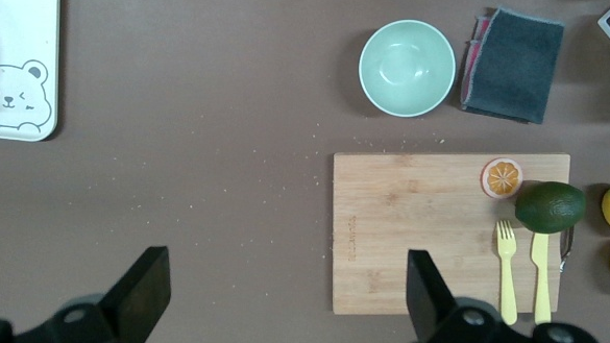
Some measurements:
Looking down the gripper's axis, the fingertips are behind the wooden cutting board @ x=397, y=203 by 38.5 centimetres.
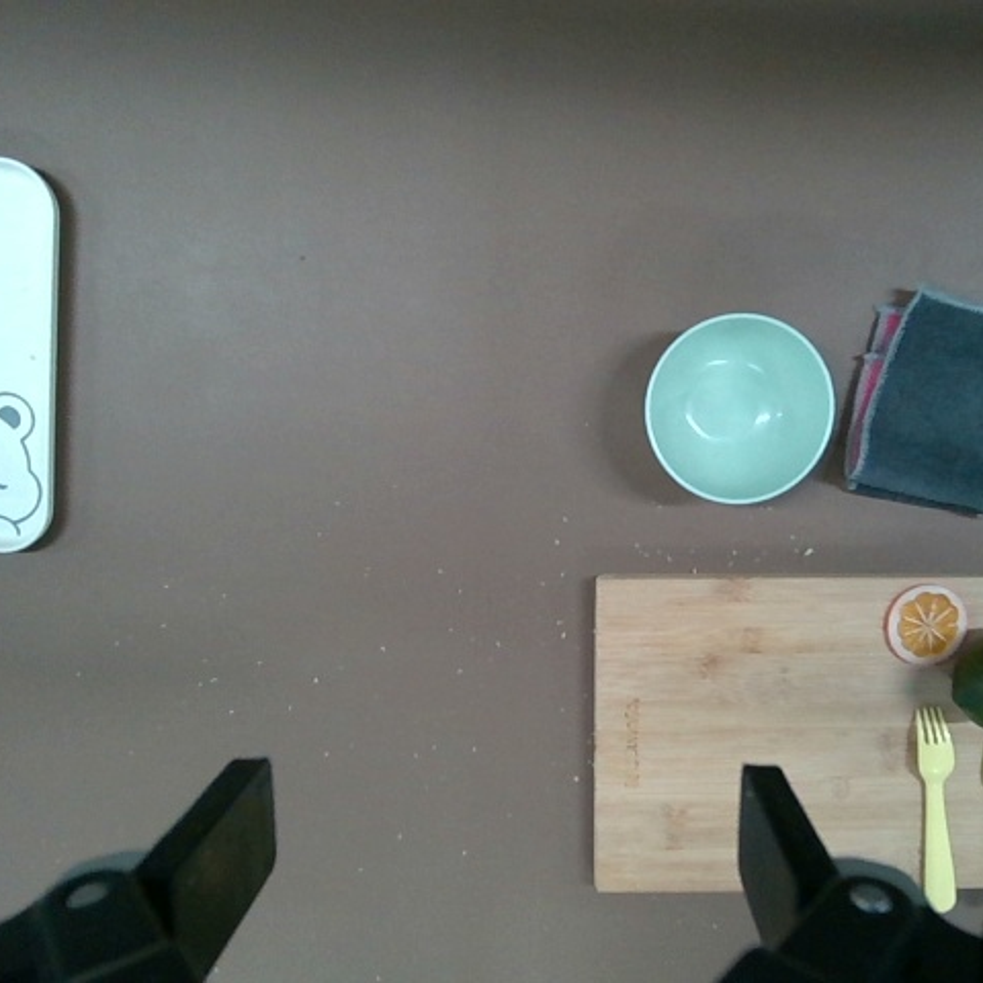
Looking down the gripper's axis, the fingertips are behind the wooden cutting board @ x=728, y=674 by 38.5 centimetres.
